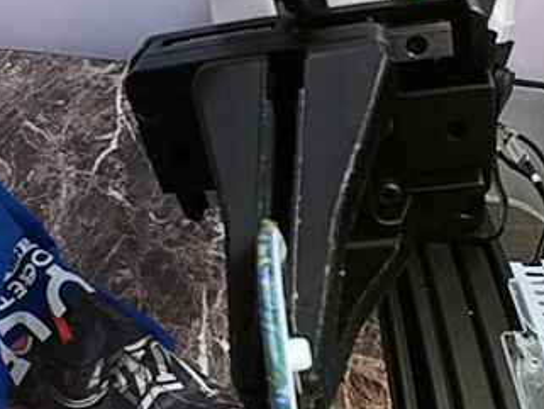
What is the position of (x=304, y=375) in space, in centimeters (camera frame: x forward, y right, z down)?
(10.2, 0.6, 3.1)

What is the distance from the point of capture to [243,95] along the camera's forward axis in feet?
0.434

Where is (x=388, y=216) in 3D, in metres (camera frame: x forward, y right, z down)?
(0.153, 0.031, 0.003)

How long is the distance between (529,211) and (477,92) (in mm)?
397

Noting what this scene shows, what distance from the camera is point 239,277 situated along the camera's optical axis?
110 mm

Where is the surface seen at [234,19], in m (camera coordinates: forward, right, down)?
(0.163, -0.011, -0.053)

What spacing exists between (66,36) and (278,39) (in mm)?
599

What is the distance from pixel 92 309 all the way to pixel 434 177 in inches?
8.22

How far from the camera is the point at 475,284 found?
42.5 cm

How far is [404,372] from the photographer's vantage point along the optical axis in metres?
0.378

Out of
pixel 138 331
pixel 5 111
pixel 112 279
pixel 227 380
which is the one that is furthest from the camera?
pixel 5 111

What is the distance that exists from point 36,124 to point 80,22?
0.203m

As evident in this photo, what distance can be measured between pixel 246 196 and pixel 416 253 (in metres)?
0.352

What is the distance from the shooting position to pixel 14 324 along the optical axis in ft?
0.961

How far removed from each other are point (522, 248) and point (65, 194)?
0.379m

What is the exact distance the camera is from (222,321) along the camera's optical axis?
37.7cm

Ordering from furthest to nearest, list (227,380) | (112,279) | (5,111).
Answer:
1. (5,111)
2. (112,279)
3. (227,380)

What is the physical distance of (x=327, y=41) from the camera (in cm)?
13.6

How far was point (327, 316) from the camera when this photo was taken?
0.352ft

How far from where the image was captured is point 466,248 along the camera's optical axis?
17.89 inches

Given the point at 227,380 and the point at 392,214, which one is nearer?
the point at 392,214

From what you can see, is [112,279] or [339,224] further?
[112,279]
